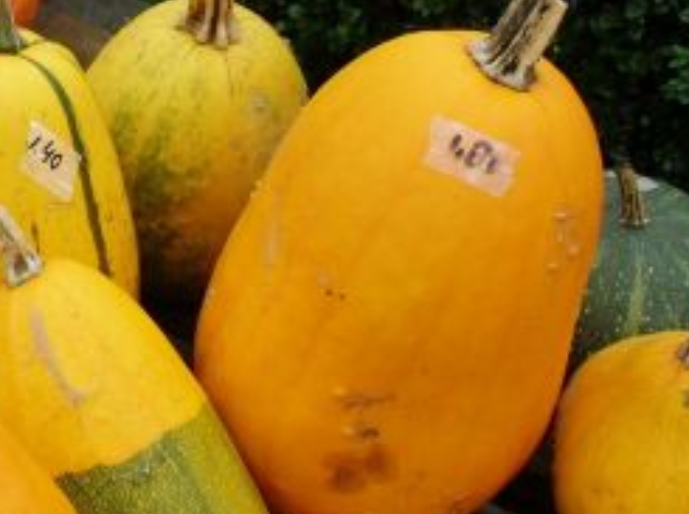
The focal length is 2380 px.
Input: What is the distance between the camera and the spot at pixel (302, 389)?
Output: 0.75 m.
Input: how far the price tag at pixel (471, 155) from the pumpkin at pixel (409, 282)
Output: 0.04 m.
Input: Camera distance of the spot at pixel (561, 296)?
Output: 0.72 m.
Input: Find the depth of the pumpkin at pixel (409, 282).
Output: 0.71 m.
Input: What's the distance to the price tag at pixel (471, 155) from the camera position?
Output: 0.70 m.
